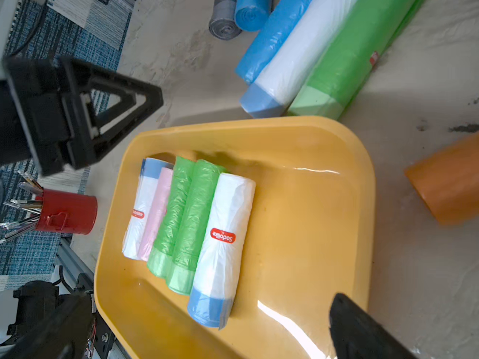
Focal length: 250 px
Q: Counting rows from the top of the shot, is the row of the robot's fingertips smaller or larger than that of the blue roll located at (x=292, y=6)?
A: larger
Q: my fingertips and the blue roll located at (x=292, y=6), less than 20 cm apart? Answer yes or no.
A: no
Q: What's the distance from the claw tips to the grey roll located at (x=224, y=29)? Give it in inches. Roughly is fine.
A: 15
